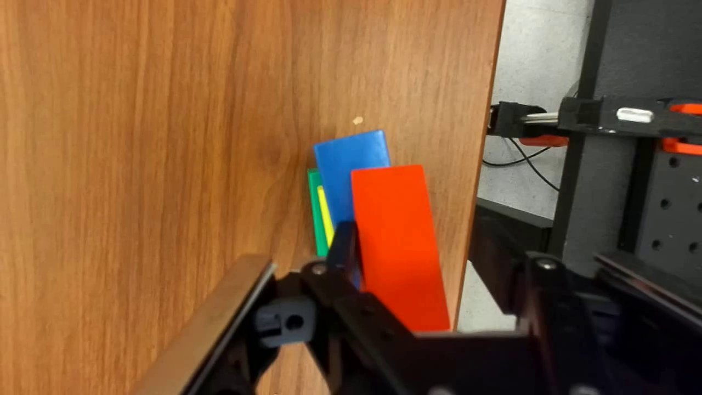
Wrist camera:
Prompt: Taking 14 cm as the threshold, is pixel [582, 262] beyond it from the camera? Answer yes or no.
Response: yes

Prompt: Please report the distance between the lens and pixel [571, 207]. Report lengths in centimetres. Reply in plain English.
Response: Seen from the camera, pixel [571, 207] lies at a depth of 25.6 cm.

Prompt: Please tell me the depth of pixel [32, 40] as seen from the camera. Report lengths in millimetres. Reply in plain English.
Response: The distance between the lens and pixel [32, 40] is 201 mm.

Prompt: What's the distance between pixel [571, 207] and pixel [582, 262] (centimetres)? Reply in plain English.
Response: The vector from pixel [571, 207] to pixel [582, 262] has a length of 3.8 cm.

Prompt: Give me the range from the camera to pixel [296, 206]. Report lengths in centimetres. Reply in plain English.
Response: The estimated depth of pixel [296, 206] from the camera is 22.8 cm.

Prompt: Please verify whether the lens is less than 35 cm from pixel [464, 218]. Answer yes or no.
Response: yes

